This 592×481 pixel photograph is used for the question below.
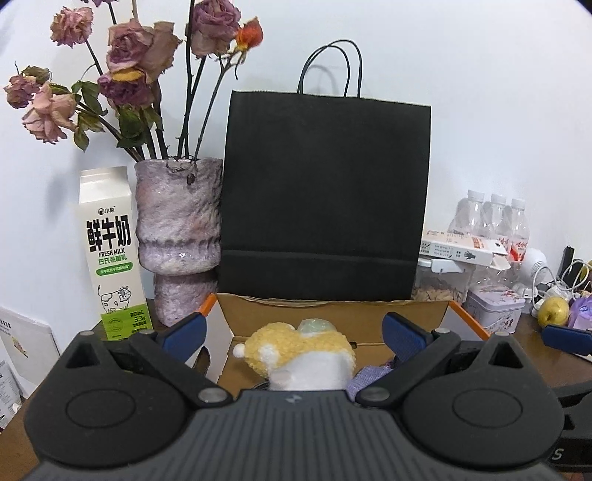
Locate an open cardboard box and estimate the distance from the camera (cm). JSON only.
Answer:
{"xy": [333, 315], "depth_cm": 34.3}

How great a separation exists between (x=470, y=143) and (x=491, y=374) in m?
0.488

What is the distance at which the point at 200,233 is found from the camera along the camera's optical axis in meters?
0.329

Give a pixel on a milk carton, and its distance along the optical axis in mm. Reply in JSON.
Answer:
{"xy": [109, 252], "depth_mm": 288}

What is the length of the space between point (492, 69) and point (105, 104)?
2.258 ft

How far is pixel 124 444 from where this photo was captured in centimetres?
3.6

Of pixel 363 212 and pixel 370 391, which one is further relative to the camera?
pixel 363 212

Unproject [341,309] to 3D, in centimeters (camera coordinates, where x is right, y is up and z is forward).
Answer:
(6.0, -8.0, 34.0)

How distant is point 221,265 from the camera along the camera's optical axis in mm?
339

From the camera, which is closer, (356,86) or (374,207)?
(374,207)

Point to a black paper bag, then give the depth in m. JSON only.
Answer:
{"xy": [326, 192], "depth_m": 0.319}

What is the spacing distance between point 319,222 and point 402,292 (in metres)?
0.147

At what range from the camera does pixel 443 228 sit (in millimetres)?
445

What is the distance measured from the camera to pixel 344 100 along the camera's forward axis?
0.293 m

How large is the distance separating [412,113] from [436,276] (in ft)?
0.743

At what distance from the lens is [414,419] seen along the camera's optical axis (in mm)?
47

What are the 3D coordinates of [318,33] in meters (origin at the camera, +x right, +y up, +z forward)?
(0.039, 0.350, 0.354)

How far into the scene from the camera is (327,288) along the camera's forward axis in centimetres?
34.5

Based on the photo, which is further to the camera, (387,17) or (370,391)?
(387,17)

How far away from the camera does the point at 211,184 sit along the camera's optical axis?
1.065 ft
